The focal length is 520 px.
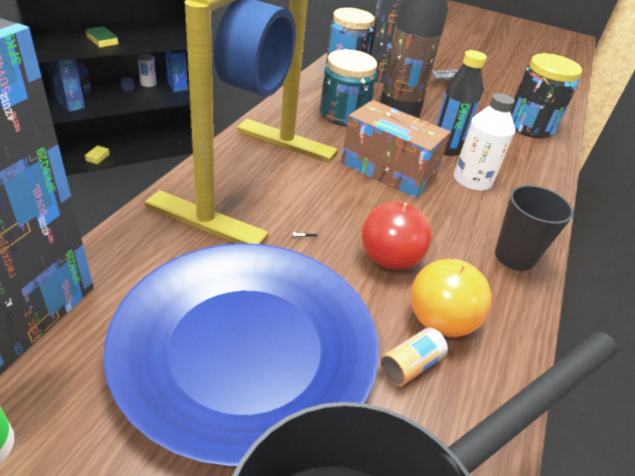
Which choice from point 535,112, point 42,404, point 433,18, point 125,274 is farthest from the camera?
point 535,112

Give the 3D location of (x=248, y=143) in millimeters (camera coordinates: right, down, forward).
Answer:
(-106, -147, 801)

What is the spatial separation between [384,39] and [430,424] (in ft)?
2.396

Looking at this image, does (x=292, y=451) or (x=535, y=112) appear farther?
(x=535, y=112)

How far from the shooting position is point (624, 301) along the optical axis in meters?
1.915

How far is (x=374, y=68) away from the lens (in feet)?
2.710

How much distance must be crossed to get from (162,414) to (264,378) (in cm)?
9.7

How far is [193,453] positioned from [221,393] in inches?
2.78

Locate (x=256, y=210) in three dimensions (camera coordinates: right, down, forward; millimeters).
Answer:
(-80, -36, 680)

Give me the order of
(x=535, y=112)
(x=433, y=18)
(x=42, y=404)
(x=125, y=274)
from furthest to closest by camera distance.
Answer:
(x=535, y=112) > (x=433, y=18) > (x=125, y=274) > (x=42, y=404)

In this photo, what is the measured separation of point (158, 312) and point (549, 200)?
1.563ft

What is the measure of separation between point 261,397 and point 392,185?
15.41 inches

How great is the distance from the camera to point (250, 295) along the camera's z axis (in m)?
0.562

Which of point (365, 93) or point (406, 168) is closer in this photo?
point (406, 168)

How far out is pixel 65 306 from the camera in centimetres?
51.6

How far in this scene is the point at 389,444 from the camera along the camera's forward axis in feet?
1.294

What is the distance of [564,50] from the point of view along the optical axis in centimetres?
128.9

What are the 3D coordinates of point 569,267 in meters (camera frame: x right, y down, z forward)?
(0.985, 0.116, 2.026)

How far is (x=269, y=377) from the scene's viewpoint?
1.604 ft

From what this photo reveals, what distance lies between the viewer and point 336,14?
956mm

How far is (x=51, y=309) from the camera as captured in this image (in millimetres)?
498

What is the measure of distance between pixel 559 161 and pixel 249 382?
0.663 m

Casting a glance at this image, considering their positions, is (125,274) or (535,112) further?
(535,112)
